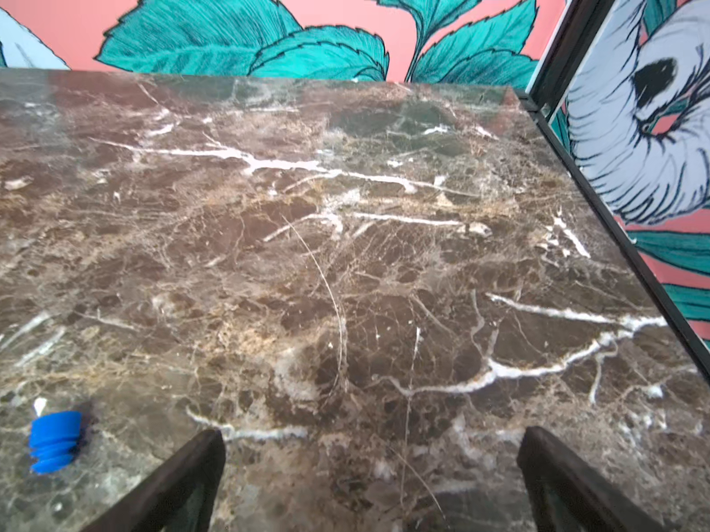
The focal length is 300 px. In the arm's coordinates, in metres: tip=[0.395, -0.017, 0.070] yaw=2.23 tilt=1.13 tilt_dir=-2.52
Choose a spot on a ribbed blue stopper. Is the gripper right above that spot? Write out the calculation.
Ribbed blue stopper: at (54, 442)
Spot straight below the gripper: (359, 469)
Gap right in the image ≈ -0.132 m
Gap up in the image ≈ 0.006 m
Image right, in the arm's axes = (cos(yaw), sin(yaw)) = (cos(2.23), sin(2.23)) = (-0.612, 0.790)
Image up, in the arm's axes = (-sin(yaw), cos(yaw)) = (-0.790, -0.612)
Move = gap right × image right + gap up × image up = -0.132 × (-0.612, 0.790) + 0.006 × (-0.790, -0.612) = (0.076, -0.108) m
Target = tip + move = (0.395, -0.017) + (0.076, -0.108) = (0.471, -0.125) m
Length of the move = √(0.076² + (-0.108)²) = 0.132 m
Lined up (within 0.02 m)? 0.132 ≥ 0.02, so no
